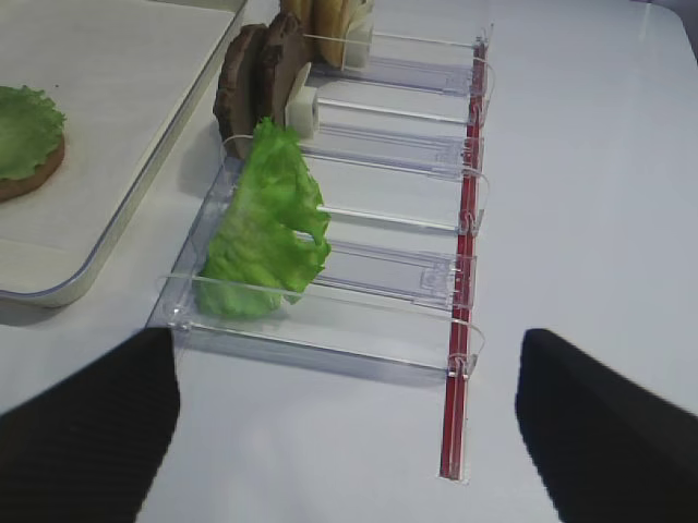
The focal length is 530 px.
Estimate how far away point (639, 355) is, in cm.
31.8
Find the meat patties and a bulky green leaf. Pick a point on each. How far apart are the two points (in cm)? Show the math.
Meat patties: at (239, 87), depth ≈ 33.3 cm
Bulky green leaf: at (264, 223), depth ≈ 29.0 cm
Offset in the image plane ≈ 8.9 cm
Depth offset = 33.3 - 29.0 = 4.3 cm
Total distance = √(offset in the image plane² + depth offset²) = √(8.9² + 4.3²) = 9.9 cm
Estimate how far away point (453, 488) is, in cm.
27.0
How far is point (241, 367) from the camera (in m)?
0.30
